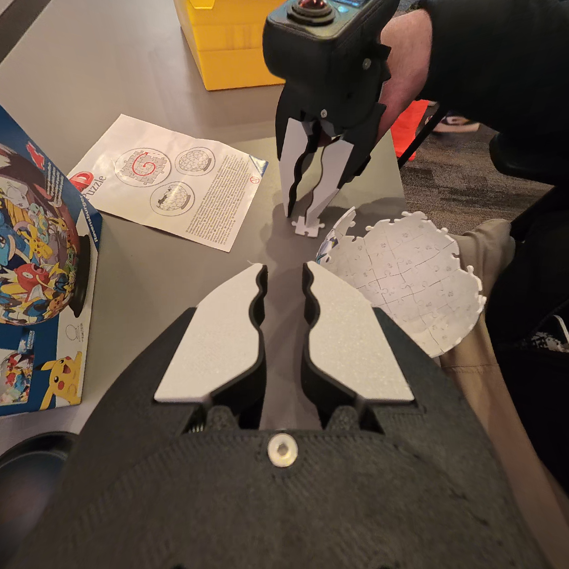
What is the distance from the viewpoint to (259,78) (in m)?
0.366

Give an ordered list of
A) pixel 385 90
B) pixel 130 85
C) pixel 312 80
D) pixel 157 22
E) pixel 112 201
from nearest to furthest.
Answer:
pixel 312 80, pixel 385 90, pixel 112 201, pixel 130 85, pixel 157 22

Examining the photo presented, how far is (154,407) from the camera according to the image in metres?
0.060

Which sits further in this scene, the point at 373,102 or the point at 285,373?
the point at 285,373

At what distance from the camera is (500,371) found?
267mm

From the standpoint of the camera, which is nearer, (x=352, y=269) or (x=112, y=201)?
(x=352, y=269)

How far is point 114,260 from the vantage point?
0.250m

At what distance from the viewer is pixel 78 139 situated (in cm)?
29.9

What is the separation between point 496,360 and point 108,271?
43.4cm

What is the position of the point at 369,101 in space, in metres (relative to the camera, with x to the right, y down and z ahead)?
(0.065, -0.141, 0.183)

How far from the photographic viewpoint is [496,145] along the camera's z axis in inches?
11.94

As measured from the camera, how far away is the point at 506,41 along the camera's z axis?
0.630 ft

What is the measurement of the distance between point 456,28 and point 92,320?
0.400m

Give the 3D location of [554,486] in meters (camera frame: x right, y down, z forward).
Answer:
(0.258, 0.193, 0.228)

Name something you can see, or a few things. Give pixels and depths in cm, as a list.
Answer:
- half-built puzzle ball (400, 277): 22.8 cm
- printed instruction sheet (172, 181): 29.4 cm
- grey desk (129, 61): 36.3 cm
- picture-covered puzzle box (37, 277): 17.1 cm
- yellow box (234, 46): 31.7 cm

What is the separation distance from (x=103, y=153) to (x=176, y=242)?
0.157m

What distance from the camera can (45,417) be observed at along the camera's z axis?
0.640ft

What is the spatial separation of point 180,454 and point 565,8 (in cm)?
36.8
